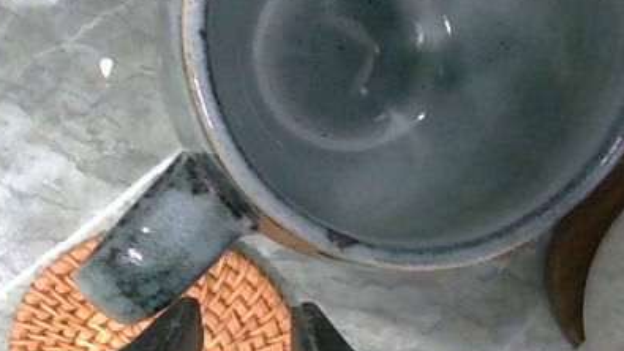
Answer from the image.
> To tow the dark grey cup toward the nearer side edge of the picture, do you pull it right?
Yes.
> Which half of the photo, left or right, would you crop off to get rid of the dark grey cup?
Right.
